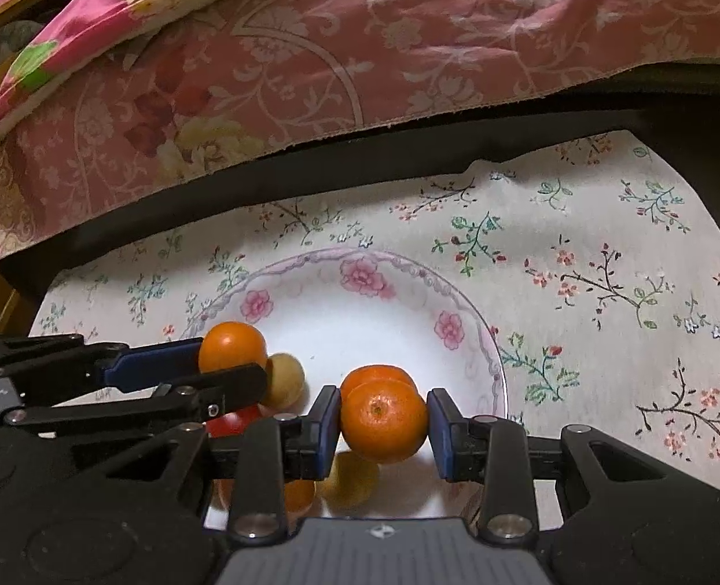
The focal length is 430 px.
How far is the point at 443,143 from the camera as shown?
268 millimetres

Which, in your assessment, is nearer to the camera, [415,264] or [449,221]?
[415,264]

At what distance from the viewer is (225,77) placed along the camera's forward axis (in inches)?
9.90

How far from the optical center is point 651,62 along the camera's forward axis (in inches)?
7.92

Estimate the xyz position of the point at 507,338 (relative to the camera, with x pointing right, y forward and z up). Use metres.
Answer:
(0.074, 0.208, -0.023)

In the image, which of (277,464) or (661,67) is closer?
(277,464)

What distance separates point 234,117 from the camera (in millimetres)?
265

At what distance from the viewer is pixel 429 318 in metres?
0.209

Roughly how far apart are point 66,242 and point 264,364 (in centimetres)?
30.7

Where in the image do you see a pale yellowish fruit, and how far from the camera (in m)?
(283, 376), 0.204 m

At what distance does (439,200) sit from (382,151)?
5.0cm

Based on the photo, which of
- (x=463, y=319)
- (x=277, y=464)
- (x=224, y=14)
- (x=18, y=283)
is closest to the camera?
(x=277, y=464)

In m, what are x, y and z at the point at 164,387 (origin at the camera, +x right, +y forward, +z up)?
(-0.067, 0.133, -0.032)

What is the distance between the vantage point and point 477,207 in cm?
25.3

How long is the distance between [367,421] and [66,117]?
342 millimetres

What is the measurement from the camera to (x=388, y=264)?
0.726ft

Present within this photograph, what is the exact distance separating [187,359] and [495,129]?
227 millimetres

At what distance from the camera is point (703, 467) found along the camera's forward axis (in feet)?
0.442

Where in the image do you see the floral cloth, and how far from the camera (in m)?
(639, 255), 0.208 m
